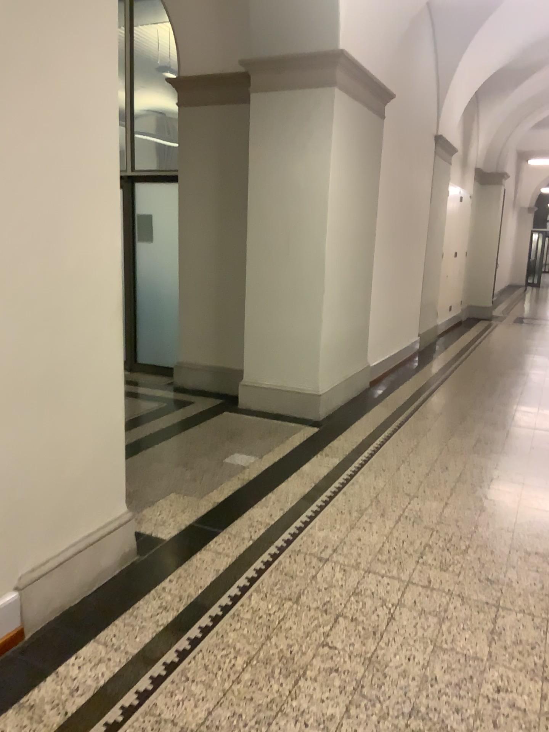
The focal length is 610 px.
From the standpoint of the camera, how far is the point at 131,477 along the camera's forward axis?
391cm

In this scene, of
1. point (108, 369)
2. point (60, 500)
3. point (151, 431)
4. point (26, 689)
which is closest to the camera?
point (26, 689)

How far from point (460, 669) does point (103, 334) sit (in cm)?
198

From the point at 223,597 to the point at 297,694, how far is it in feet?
2.12

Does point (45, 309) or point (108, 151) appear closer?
point (45, 309)

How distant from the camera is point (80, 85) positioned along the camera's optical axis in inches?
93.9

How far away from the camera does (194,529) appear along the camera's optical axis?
10.7 feet

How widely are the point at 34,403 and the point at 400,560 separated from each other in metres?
1.88

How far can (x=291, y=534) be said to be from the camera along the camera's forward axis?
128 inches

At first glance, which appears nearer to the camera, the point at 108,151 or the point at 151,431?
the point at 108,151

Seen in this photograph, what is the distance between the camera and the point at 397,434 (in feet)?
15.9

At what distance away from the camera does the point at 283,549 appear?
309 cm

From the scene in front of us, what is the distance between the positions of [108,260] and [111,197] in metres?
0.27

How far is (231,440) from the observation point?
4641 mm

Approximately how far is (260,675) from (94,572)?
37.1 inches

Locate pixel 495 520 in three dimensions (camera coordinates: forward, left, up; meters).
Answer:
(3.51, -1.27, -0.93)

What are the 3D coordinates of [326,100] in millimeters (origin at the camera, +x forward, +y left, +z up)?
(4980, -429, 2102)

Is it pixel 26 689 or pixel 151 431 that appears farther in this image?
pixel 151 431

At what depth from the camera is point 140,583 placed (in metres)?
2.75

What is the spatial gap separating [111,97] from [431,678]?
261cm

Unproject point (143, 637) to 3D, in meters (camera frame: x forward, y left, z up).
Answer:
(2.40, 0.51, -1.10)

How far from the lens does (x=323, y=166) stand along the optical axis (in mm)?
4961

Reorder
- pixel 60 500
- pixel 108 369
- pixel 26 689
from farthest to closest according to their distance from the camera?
pixel 108 369 → pixel 60 500 → pixel 26 689
